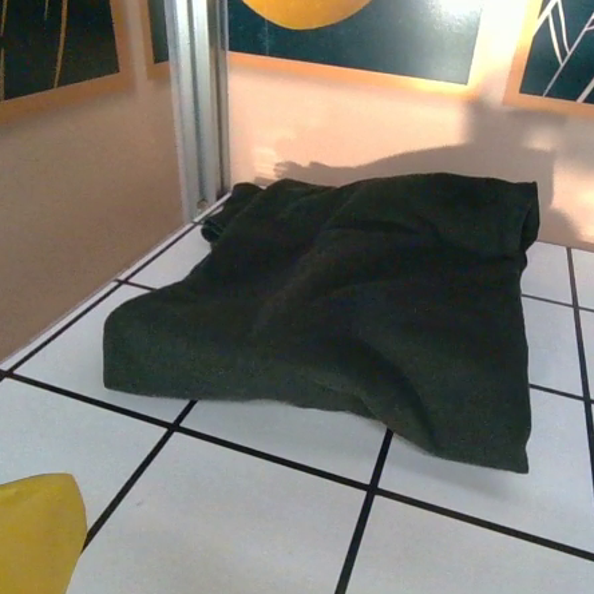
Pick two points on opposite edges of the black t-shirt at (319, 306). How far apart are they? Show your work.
Actual size ≈ 19.6 cm
Endpoints: (153, 290), (523, 327)
Apparent size = √((523 − 153)² + (327 − 290)²) = 372 px
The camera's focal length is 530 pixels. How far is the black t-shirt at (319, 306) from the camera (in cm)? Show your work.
Depth = focal length × actual size ÷ apparent size = 530 × 19.6 ÷ 372 = 27.9 cm
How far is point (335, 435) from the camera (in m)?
0.259
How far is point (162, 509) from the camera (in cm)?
21.8
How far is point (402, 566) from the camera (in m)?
0.206
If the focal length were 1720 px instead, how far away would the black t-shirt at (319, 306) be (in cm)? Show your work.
Depth = focal length × actual size ÷ apparent size = 1720 × 19.6 ÷ 372 = 90.6 cm
